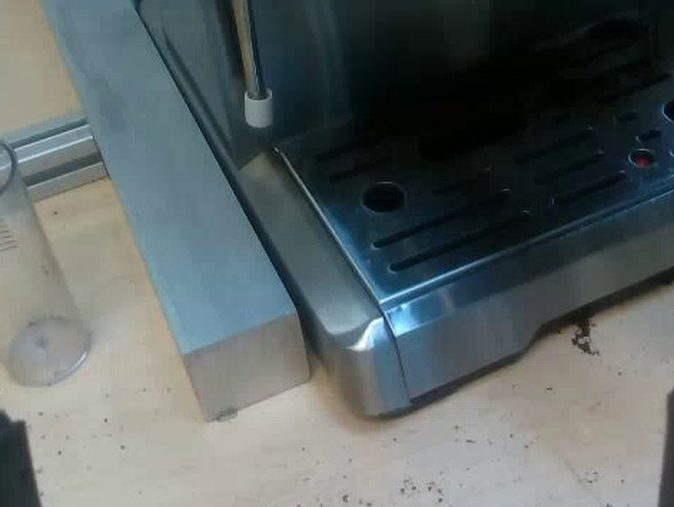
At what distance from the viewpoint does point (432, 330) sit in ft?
1.145

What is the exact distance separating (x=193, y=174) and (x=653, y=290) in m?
0.224

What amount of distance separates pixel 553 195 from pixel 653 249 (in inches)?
1.89

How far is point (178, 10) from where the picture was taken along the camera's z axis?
422 millimetres

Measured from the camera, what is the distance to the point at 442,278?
0.355 meters

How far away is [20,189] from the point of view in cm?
34.1

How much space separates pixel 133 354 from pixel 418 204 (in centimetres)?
15.3

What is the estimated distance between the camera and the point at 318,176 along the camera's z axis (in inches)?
15.83

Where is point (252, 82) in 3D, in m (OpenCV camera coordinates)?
(-0.037, -0.075, 0.381)

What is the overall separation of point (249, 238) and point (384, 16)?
118 millimetres

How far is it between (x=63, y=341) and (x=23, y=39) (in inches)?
12.13

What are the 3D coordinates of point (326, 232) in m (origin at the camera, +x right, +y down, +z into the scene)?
(-0.004, -0.009, 0.382)

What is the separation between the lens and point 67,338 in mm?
398

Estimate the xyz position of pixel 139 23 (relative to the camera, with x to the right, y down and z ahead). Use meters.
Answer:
(-0.118, -0.137, 0.519)

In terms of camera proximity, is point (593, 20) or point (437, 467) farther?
point (593, 20)

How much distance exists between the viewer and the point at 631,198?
0.376 m

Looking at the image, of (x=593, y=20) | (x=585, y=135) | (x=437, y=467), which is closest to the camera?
(x=437, y=467)

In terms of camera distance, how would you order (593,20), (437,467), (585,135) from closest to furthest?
(437,467), (585,135), (593,20)

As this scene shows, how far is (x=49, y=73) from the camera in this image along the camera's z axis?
58.5 cm

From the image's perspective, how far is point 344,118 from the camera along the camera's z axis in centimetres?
42.6

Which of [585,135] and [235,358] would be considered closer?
[235,358]

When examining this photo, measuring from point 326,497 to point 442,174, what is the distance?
151 millimetres

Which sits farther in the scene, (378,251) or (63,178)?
(63,178)
